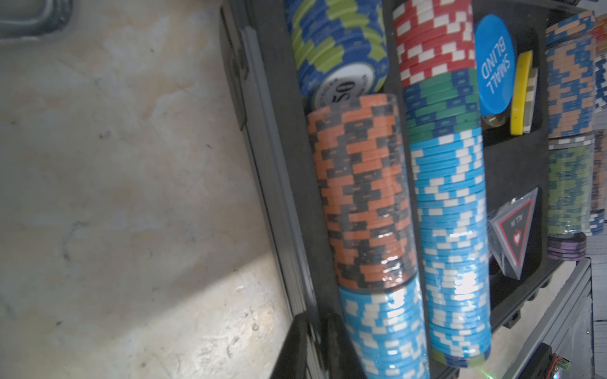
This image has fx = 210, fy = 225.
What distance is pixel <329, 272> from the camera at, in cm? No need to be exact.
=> 8 cm
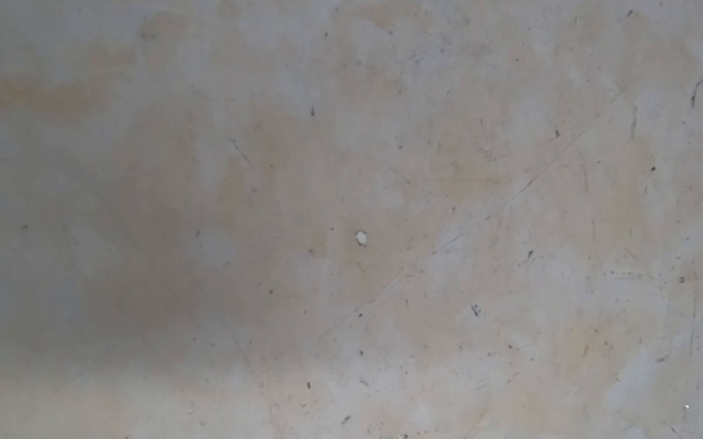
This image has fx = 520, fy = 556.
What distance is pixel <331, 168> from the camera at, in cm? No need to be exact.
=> 16 cm
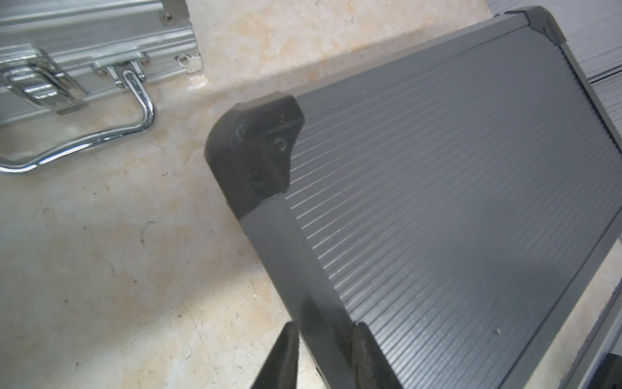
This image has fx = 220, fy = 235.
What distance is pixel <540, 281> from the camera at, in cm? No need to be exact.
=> 14 cm
